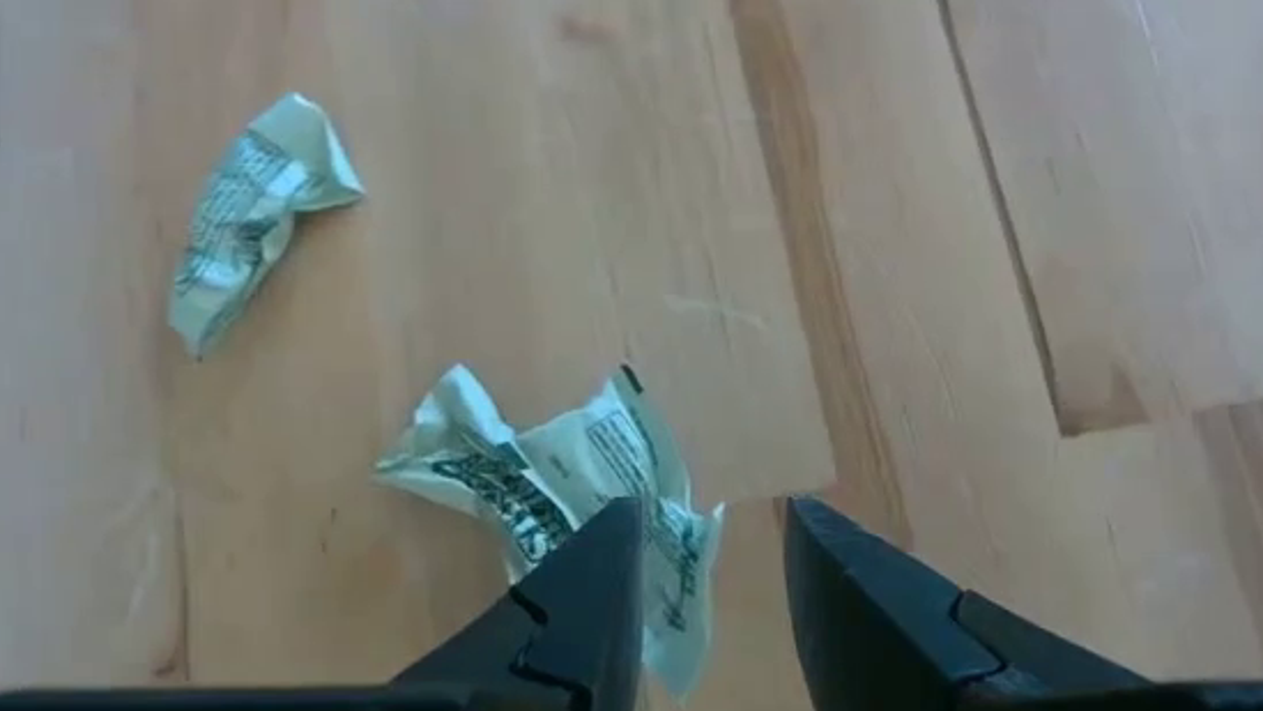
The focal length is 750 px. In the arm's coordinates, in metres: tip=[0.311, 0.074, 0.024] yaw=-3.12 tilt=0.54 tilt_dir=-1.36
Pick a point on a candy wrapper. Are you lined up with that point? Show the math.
Candy wrapper: pixel (281, 176)
Going straight down, the gripper lands at: (732, 536)
Offset right in the image: about -0.091 m
Offset up in the image: about 0.072 m
Image right, in the arm's axes = (cos(yaw), sin(yaw)) = (cos(-3.12), sin(-3.12)) = (-1.000, -0.022)
Image up, in the arm's axes = (-sin(yaw), cos(yaw)) = (0.022, -1.000)
Move = offset right * image right + offset up * image up = -0.091 * (-1.000, -0.022) + 0.072 * (0.022, -1.000) = (0.093, -0.070) m
Goal = tip + move = (0.311, 0.074) + (0.093, -0.070) = (0.404, 0.004) m
Distance to move = sqrt(0.093^2 + (-0.070)^2) = 0.116 m
Lined up (within 0.02 m)? 0.116 >= 0.02, so no
